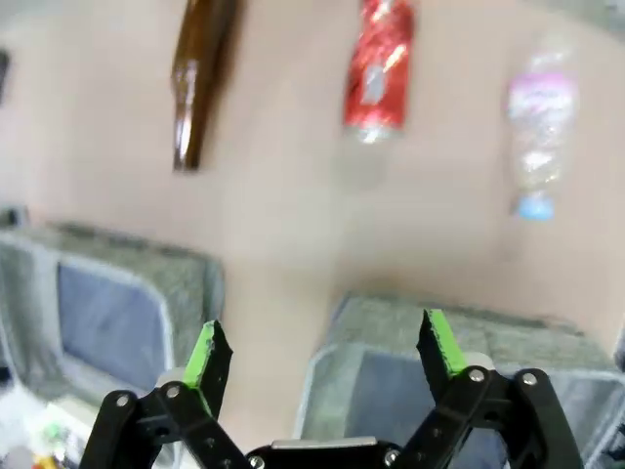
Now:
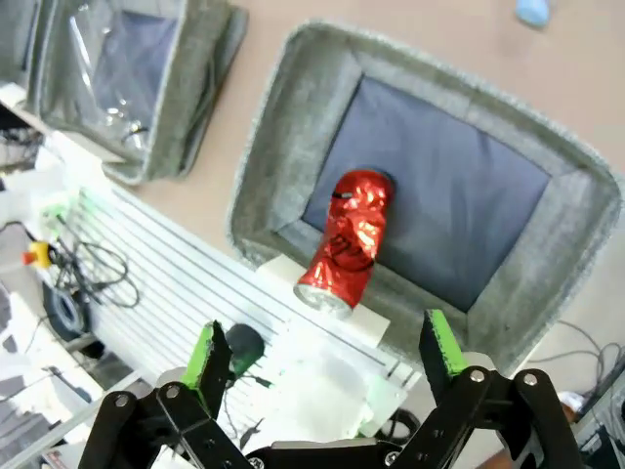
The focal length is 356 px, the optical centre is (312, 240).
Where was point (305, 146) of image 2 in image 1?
[332, 404]
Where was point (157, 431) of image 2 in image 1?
on the gripper
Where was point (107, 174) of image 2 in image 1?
hidden
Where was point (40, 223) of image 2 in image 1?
[42, 438]
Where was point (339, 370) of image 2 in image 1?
out of view
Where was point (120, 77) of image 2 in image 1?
[92, 330]
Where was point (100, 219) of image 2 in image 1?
hidden
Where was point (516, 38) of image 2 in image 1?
[514, 234]
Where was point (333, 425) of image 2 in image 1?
out of view
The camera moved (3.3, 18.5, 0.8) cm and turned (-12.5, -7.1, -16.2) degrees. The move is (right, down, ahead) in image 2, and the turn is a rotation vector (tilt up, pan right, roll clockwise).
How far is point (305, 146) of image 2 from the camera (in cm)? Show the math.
Match in image 1: (332, 404)
Lens distortion: too large to triangulate
Depth ≈ 33.8 cm
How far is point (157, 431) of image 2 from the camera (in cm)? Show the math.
Match in image 1: it moves with the camera, so can't triangulate
Depth ≈ 9.1 cm
